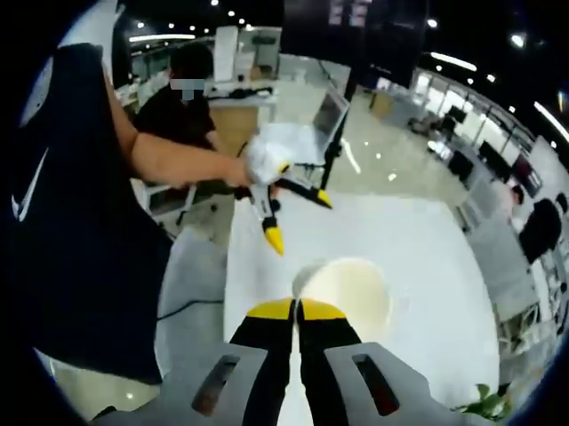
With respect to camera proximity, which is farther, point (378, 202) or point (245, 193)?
point (378, 202)

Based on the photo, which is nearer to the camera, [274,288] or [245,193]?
[245,193]

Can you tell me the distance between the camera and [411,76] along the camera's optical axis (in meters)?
0.285

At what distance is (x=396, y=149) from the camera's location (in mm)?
3355

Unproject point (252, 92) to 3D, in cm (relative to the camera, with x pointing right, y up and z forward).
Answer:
(-47.6, 140.4, 177.7)

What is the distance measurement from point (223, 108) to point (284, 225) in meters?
1.609

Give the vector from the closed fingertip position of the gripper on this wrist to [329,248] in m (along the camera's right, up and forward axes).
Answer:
(0.106, -0.052, 0.482)

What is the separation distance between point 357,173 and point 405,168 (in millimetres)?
1220

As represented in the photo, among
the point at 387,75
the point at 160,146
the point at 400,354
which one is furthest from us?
the point at 400,354

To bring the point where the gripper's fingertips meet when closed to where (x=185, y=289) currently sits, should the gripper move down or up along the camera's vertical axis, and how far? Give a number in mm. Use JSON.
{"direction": "down", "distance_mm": 120}

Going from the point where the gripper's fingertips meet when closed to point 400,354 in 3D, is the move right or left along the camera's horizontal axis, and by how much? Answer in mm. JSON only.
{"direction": "right", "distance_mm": 312}

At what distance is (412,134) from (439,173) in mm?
1851

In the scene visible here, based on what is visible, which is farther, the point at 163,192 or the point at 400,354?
the point at 163,192

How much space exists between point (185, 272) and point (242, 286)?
168 mm

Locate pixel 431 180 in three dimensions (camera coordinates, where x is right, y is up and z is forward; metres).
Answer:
(2.633, 0.674, 2.858)

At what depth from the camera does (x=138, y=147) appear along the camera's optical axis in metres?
0.263

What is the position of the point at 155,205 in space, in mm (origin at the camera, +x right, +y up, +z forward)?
(-785, 59, 856)

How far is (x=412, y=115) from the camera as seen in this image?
12.724ft

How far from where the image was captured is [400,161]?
3029 mm

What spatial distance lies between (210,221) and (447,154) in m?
5.184

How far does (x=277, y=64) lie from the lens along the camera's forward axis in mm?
4476

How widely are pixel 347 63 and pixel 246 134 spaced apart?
1.656 m

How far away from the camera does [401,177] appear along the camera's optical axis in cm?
267.6

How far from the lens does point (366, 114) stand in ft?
14.796

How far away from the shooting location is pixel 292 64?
445.0 centimetres

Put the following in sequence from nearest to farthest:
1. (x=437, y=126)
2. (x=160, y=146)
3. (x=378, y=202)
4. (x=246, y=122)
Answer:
(x=160, y=146)
(x=378, y=202)
(x=246, y=122)
(x=437, y=126)

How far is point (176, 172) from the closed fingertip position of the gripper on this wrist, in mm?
351
